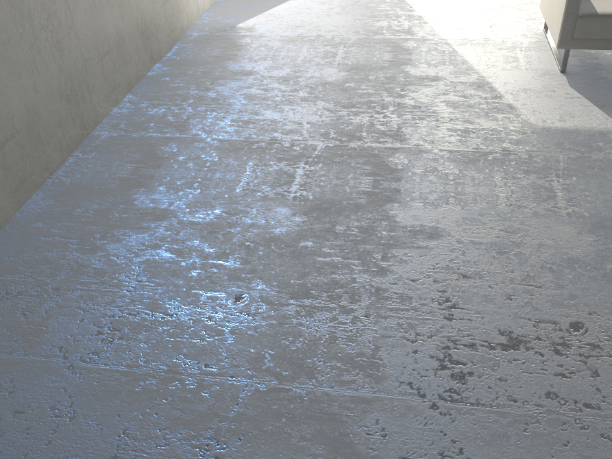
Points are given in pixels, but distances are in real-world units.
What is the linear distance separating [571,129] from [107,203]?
7.80 ft

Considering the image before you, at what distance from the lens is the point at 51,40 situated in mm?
2964

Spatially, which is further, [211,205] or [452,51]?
[452,51]

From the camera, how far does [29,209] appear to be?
2819 mm

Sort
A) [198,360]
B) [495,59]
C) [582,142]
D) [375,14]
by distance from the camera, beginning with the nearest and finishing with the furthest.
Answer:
[198,360] < [582,142] < [495,59] < [375,14]

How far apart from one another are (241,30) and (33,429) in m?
3.50

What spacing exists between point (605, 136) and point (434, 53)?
1399 millimetres

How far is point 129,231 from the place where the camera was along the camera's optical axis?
2.65 m

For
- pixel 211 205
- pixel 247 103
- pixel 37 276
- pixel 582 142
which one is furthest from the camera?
pixel 247 103

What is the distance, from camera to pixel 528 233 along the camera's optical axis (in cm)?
250

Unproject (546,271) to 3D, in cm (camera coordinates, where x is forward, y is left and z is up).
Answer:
(231, -92, -16)

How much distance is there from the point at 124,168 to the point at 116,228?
514 millimetres

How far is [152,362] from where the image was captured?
80.9 inches

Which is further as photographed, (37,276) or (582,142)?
(582,142)

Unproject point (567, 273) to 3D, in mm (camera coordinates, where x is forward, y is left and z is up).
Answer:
(2302, -996, -166)

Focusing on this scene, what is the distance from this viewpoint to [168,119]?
11.4ft

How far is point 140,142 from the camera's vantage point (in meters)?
3.28

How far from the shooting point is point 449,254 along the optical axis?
242 cm

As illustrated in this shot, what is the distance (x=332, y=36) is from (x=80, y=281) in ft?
9.25

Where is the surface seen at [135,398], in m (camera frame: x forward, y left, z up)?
(1.94, 0.54, -0.53)

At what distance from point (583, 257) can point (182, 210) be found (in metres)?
1.70

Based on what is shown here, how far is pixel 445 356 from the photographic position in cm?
201
